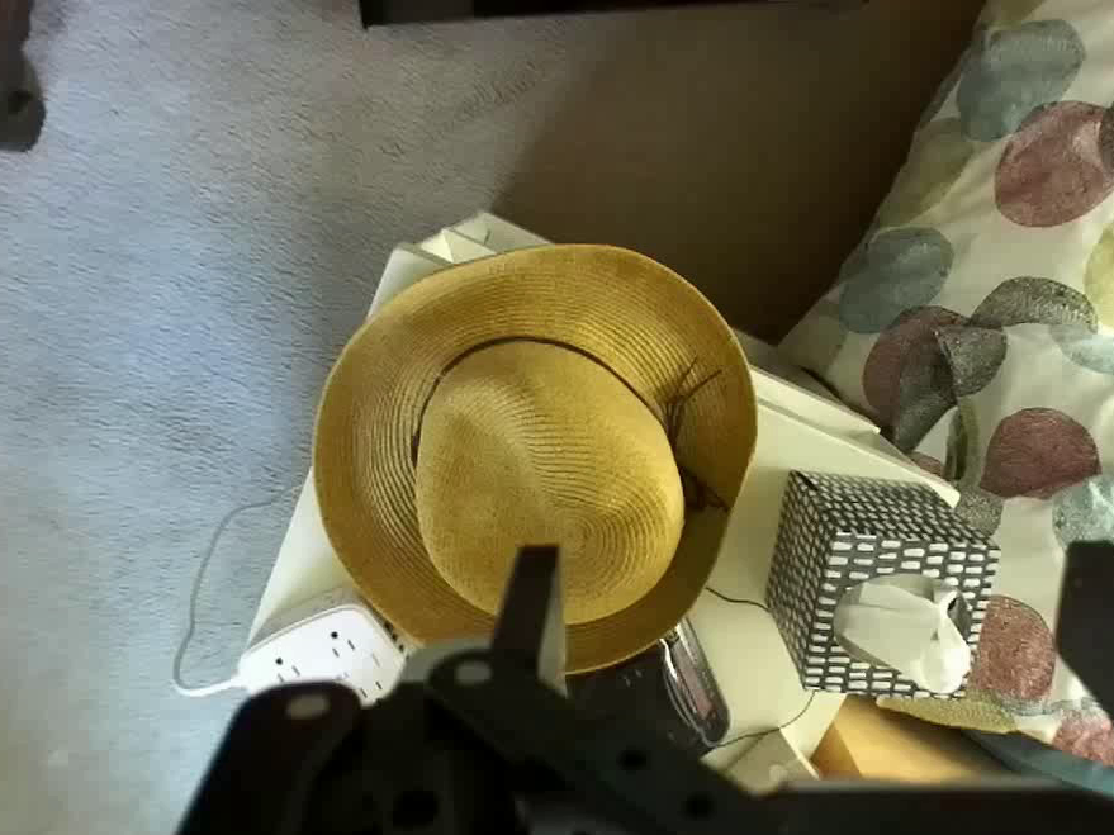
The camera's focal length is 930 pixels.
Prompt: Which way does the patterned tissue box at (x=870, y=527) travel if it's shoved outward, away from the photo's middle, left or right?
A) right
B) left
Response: A

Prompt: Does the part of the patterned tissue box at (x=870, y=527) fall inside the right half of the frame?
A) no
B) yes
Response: B

